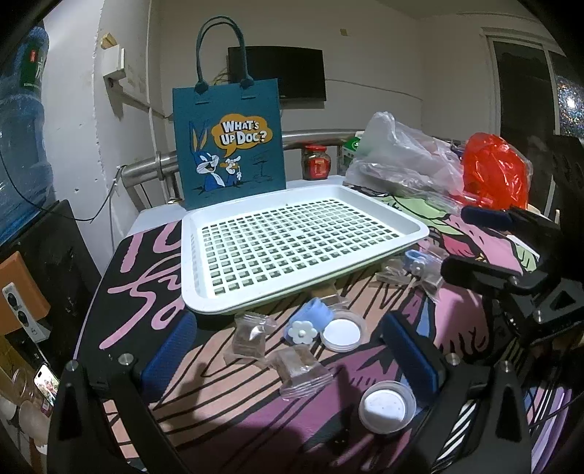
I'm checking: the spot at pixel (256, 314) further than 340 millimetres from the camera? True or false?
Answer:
False
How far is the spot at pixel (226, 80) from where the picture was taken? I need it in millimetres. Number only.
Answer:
1244
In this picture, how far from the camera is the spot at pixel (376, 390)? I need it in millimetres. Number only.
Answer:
129
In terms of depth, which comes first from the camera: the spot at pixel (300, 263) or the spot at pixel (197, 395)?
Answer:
spot at pixel (197, 395)
